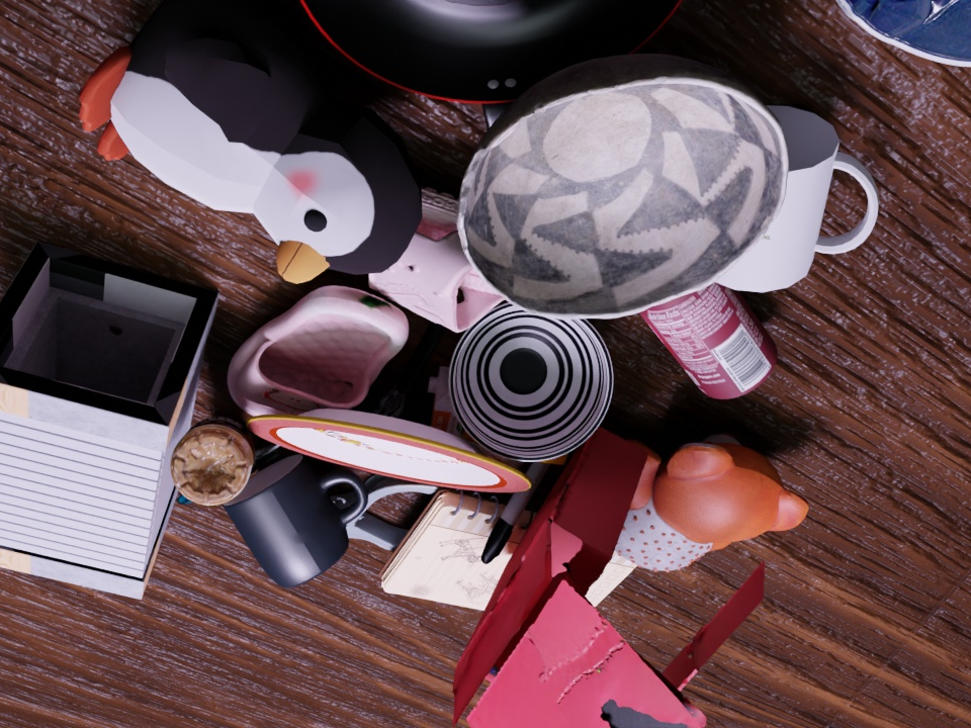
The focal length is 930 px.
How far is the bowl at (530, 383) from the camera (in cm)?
70.7
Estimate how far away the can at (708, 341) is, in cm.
66.5
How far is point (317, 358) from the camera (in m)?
0.695
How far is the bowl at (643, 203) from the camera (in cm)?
52.3
